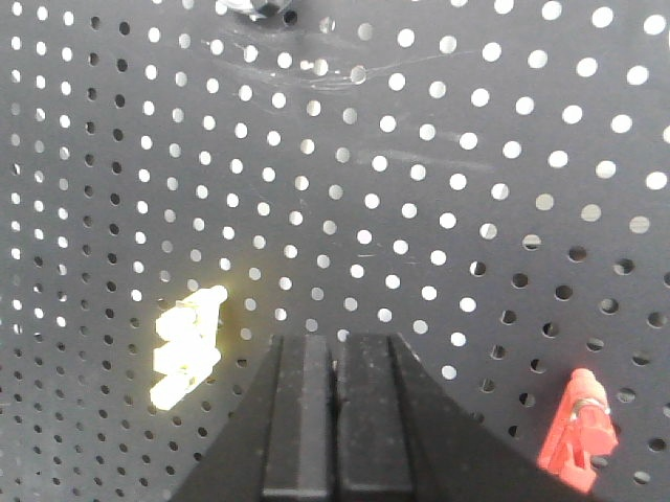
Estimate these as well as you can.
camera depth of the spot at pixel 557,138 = 0.196m
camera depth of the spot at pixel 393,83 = 0.212m
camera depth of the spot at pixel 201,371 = 0.235m
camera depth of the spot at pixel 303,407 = 0.085m
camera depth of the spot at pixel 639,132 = 0.188m
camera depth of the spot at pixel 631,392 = 0.210m
